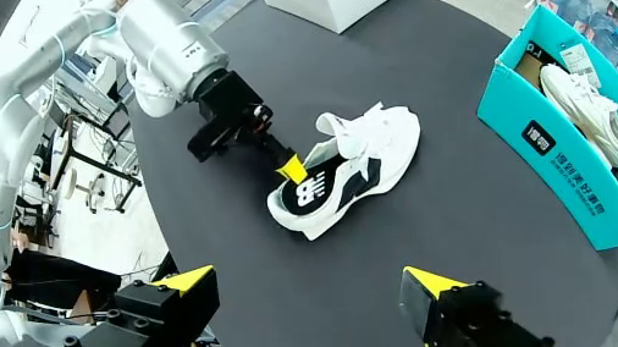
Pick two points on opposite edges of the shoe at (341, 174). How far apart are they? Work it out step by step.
True size ≈ 24.4 cm
Edges: (304, 234), (384, 109)
Size in pixels = √((384 − 304)² + (234 − 109)²) = 148 px
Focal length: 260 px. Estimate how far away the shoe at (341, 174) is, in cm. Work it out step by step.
Depth = focal length × true size / size in pixels = 260 × 24.4 / 148 = 42.9 cm
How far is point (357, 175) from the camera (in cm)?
38.0
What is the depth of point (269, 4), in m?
0.73
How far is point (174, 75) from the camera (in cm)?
27.9
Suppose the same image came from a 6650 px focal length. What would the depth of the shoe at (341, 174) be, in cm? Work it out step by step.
Depth = focal length × true size / size in pixels = 6650 × 24.4 / 148 = 1096.4 cm
